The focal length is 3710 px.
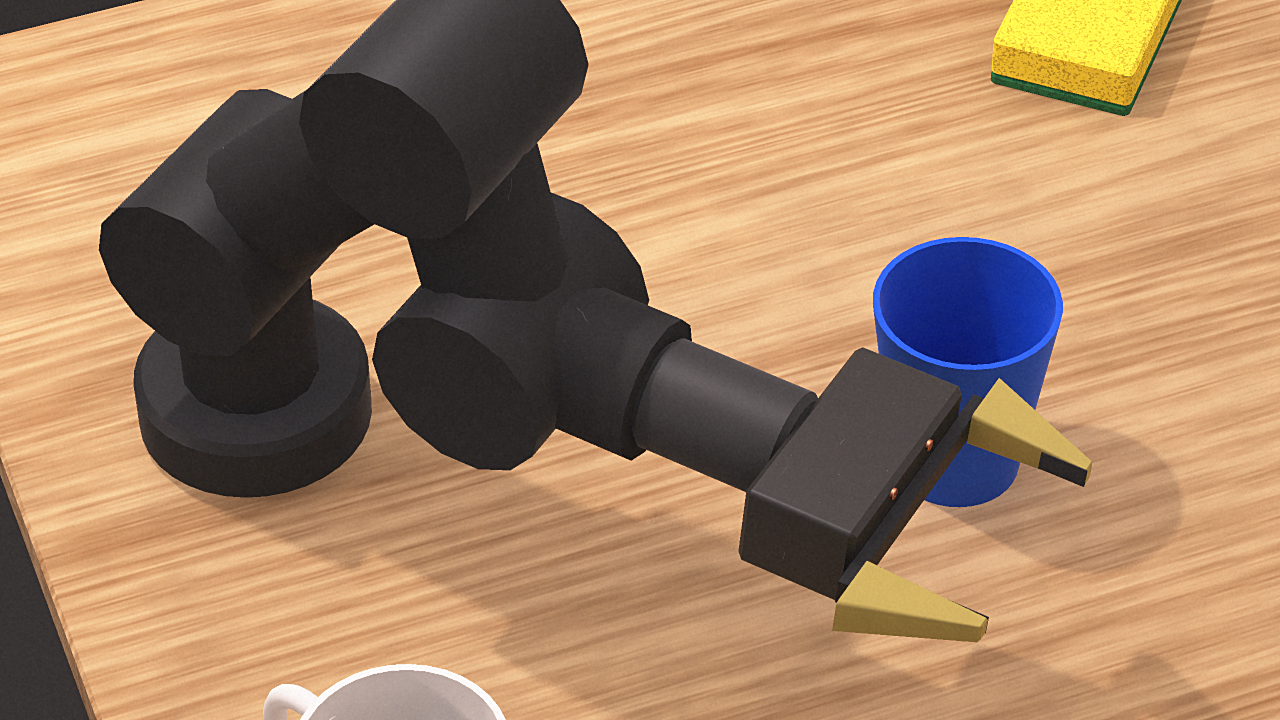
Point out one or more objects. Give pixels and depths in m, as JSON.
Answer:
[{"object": "cup", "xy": [970, 326], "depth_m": 1.698}]

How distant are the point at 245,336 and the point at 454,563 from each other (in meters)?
0.145

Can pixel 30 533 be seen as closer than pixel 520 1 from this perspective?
No

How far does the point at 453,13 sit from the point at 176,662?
1.096 ft

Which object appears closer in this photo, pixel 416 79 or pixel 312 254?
pixel 416 79

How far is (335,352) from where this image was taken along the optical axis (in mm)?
1716

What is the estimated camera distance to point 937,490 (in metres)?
1.686

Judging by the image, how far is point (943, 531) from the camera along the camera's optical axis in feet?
5.521

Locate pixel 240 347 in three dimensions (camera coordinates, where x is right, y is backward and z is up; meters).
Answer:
(-0.175, -1.624, 0.005)

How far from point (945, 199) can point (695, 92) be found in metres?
0.148

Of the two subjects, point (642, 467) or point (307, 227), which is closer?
point (307, 227)

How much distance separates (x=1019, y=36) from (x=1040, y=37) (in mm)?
11

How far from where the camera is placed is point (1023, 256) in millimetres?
1662

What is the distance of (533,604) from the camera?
65.09 inches

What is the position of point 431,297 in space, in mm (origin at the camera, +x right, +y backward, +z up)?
(-86, -1537, 26)

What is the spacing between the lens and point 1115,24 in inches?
74.28

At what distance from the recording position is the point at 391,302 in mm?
1789

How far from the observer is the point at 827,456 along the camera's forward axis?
1.501 metres
